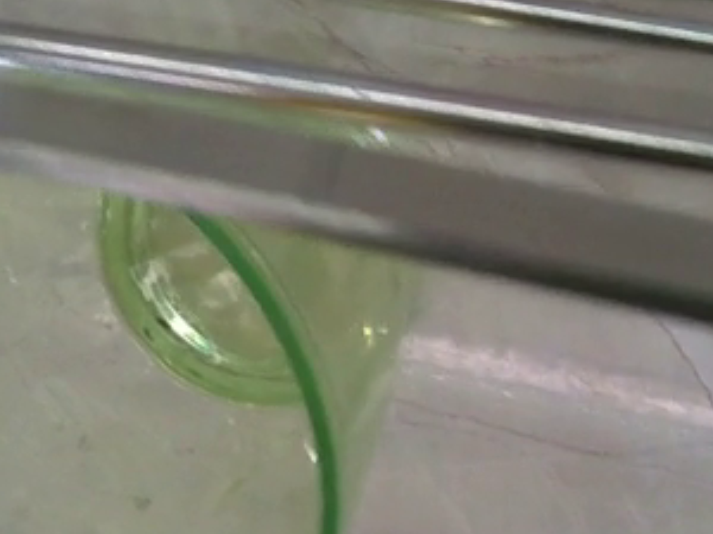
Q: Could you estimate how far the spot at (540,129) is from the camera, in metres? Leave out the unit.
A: 0.146
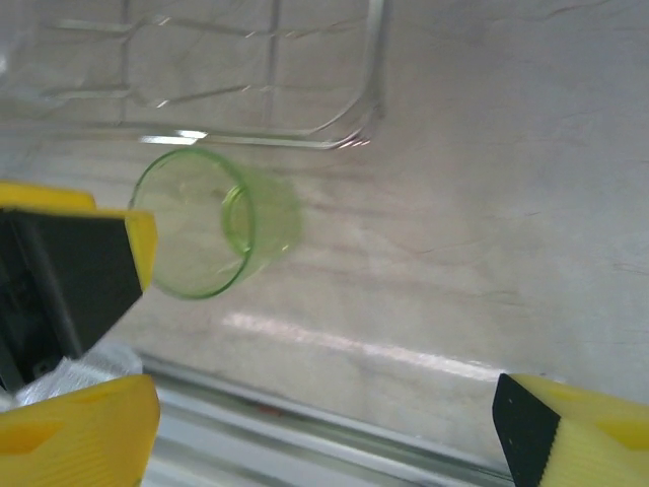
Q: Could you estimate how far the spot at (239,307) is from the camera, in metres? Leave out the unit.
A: 0.278
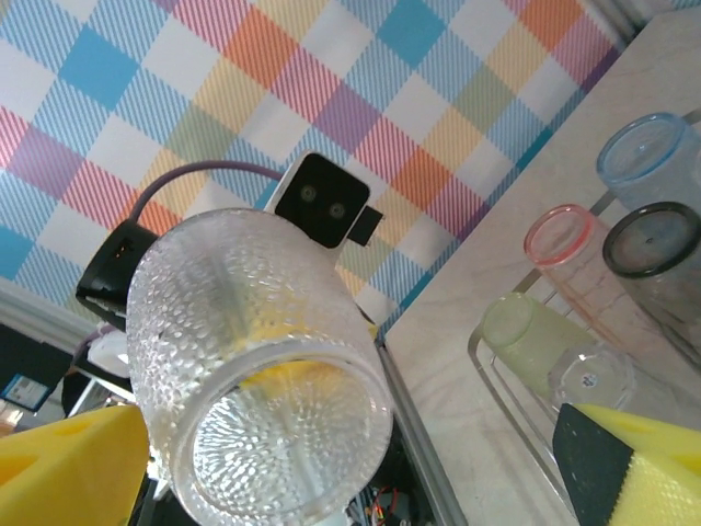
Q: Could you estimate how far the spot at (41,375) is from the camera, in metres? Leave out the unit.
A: 0.831
